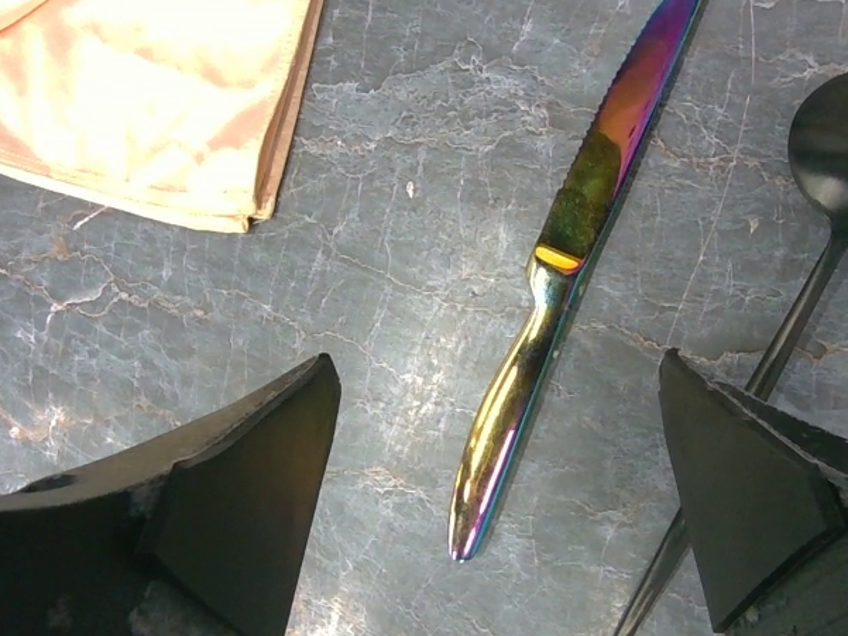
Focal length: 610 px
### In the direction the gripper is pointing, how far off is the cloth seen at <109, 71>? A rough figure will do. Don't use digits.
Seventeen centimetres

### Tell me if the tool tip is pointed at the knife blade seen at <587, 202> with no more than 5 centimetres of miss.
Yes

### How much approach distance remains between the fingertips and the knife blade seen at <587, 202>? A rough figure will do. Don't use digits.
Seven centimetres

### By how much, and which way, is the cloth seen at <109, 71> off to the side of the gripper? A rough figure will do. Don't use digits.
Left seventeen centimetres

